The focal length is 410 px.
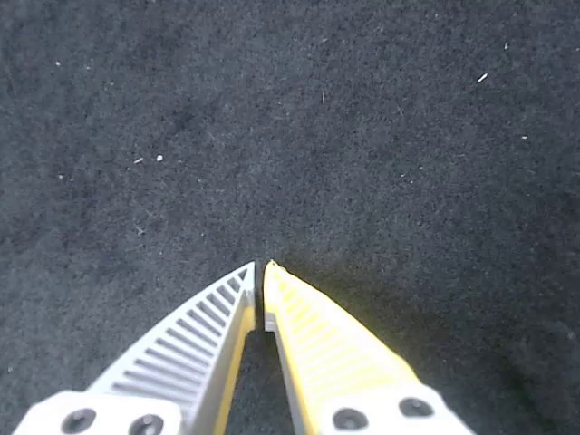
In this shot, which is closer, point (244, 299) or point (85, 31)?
point (244, 299)

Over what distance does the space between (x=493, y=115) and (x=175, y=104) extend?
0.353 ft

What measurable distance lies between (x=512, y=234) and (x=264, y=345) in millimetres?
87

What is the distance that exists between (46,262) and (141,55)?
77mm

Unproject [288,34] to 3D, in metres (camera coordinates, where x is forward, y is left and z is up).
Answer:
(0.144, -0.003, 0.062)

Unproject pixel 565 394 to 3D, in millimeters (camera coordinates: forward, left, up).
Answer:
(126, -88, -56)

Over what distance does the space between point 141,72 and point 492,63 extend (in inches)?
4.75

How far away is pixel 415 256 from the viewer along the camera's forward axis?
133 mm

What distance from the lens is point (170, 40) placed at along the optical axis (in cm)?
14.6

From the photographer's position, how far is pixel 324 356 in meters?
0.09

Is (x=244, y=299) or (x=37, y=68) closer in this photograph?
(x=244, y=299)

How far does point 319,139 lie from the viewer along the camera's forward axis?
0.14m

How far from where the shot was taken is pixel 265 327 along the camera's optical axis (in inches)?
5.06

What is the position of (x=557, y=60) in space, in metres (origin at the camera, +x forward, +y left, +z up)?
(0.140, -0.095, 0.052)

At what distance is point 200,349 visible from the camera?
0.09 meters

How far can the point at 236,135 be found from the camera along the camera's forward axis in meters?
0.14

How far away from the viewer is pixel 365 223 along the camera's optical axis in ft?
0.44

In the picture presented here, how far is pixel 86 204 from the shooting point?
0.456 feet

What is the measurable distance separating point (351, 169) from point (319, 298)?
0.160 ft

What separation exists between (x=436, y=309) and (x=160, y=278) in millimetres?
89
